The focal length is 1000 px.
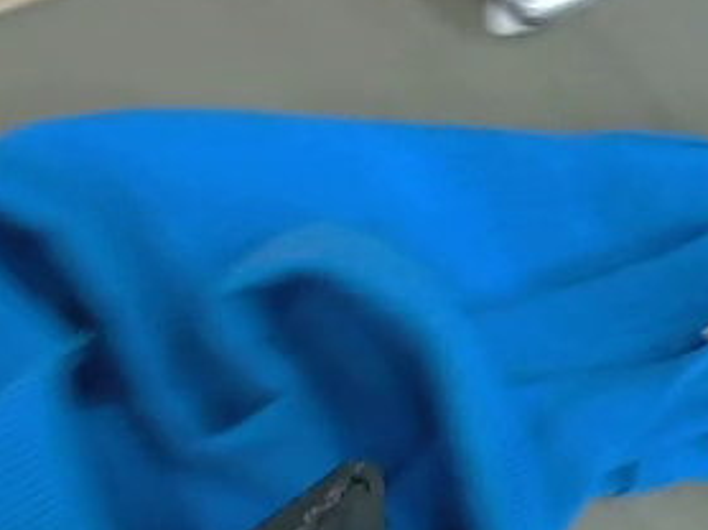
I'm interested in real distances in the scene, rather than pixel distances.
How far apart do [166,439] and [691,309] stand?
0.416 feet

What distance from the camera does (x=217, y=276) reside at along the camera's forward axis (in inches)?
8.95

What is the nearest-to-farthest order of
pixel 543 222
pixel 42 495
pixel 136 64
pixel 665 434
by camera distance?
pixel 42 495
pixel 665 434
pixel 543 222
pixel 136 64

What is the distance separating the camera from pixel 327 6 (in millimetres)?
279

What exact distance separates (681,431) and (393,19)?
136 millimetres

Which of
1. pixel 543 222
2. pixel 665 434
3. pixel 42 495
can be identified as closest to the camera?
pixel 42 495

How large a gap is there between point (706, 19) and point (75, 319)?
20.2 centimetres

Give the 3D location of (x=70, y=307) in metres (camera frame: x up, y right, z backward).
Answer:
(-0.009, -0.054, -0.206)

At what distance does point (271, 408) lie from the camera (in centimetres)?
18.6

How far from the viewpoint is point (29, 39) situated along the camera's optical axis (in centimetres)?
26.6

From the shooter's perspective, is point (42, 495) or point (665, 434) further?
point (665, 434)

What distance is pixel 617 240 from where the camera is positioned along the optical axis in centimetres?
24.6

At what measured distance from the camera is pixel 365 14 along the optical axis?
28.0cm

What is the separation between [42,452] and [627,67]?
19.0 cm

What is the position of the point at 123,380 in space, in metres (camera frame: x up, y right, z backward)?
(-0.023, -0.044, -0.202)

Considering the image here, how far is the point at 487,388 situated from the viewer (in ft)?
0.60

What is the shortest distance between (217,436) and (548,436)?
0.234 feet

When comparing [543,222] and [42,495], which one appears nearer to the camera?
[42,495]

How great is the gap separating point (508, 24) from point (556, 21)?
0.02 meters

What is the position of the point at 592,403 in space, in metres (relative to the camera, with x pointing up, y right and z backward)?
(-0.031, 0.052, -0.214)

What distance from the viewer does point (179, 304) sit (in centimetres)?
21.4

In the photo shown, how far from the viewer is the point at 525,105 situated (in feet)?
0.91
